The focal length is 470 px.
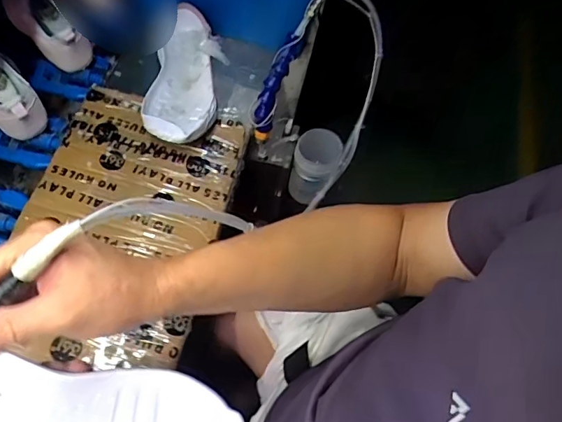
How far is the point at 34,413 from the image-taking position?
31.6cm

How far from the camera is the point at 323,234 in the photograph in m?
0.374

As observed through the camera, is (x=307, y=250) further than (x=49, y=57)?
No

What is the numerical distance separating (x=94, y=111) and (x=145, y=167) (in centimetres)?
12.1

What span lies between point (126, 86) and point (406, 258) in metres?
0.524

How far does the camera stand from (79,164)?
605mm

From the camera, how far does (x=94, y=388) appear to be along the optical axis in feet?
1.144

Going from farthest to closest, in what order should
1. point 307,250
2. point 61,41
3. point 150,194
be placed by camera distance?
point 61,41, point 150,194, point 307,250

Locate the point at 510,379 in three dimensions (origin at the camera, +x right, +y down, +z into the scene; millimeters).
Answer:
(93, 69, 203)

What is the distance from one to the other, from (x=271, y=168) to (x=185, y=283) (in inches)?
17.49

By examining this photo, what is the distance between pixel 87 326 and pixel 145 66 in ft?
1.838

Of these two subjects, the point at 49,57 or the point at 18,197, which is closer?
the point at 18,197

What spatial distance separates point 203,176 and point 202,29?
0.240m

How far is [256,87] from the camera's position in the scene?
0.733 meters

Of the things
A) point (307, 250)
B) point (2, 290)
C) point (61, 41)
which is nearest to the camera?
point (2, 290)

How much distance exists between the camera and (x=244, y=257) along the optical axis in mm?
348

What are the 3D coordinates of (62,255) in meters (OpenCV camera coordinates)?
(-0.134, 0.027, 0.277)

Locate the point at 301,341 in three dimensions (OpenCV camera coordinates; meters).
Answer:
(0.025, 0.166, 0.604)

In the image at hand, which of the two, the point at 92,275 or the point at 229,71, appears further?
the point at 229,71

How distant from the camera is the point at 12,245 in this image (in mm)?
269

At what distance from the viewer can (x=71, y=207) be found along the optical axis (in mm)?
576

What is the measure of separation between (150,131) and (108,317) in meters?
0.384

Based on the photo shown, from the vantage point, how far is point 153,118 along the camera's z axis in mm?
610
